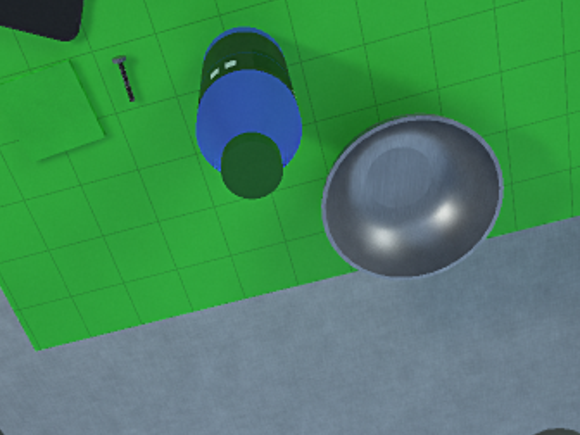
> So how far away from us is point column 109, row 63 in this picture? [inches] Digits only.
19.2
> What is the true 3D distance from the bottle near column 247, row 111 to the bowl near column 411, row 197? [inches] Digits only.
8.9
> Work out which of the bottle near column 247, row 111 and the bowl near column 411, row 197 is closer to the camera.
bottle
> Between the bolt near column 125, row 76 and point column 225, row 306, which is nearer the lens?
bolt near column 125, row 76
